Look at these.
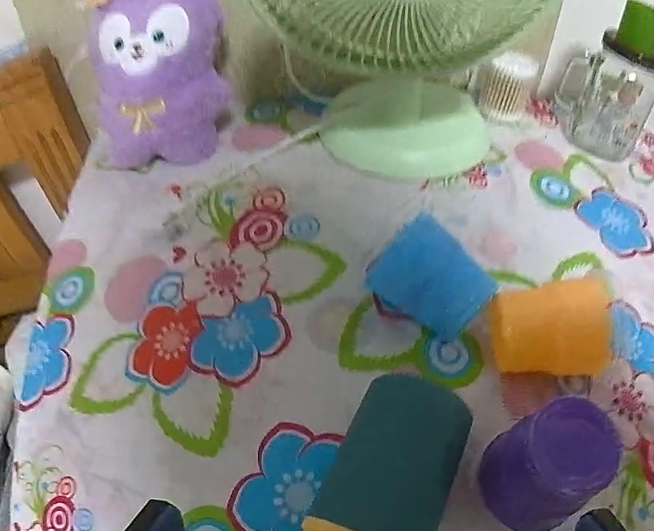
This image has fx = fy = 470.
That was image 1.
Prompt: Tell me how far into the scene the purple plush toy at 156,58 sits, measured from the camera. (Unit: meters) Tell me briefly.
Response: Somewhere near 0.39 metres.

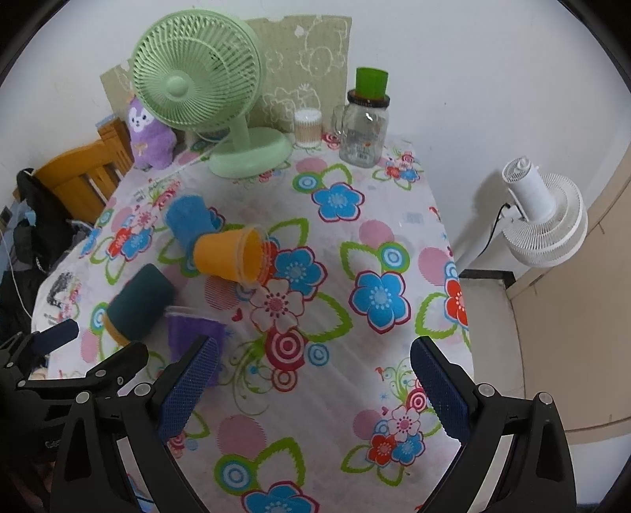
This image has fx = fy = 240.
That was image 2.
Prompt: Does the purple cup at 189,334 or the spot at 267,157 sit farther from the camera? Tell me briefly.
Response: The spot at 267,157 is further.

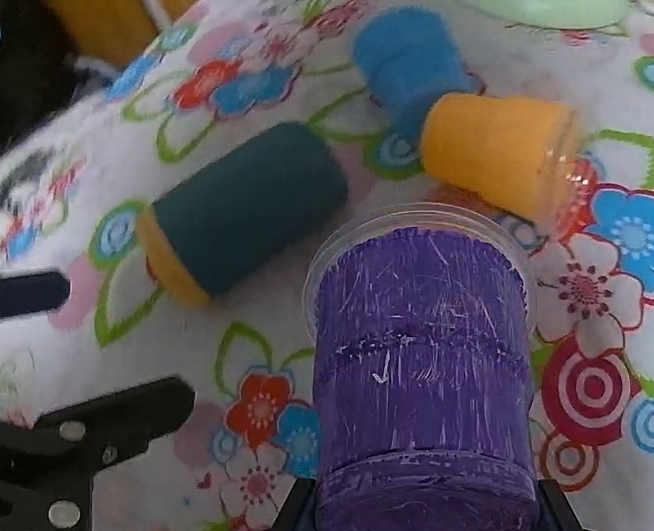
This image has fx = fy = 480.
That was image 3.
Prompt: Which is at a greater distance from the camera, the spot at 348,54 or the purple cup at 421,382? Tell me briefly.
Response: That's the spot at 348,54.

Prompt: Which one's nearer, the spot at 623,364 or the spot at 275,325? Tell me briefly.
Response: The spot at 623,364 sits closer.

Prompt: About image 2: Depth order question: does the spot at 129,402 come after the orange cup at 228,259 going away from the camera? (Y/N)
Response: N

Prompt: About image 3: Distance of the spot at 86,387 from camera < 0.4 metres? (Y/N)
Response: Y

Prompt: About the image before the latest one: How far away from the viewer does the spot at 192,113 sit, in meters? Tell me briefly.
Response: It's roughly 0.27 metres from the lens.

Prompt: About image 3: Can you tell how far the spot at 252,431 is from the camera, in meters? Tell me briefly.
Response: 0.24 metres, roughly.

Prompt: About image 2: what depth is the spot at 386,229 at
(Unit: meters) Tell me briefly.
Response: The camera is 0.36 metres from the spot at 386,229.

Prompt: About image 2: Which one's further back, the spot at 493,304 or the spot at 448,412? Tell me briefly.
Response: Probably the spot at 493,304.

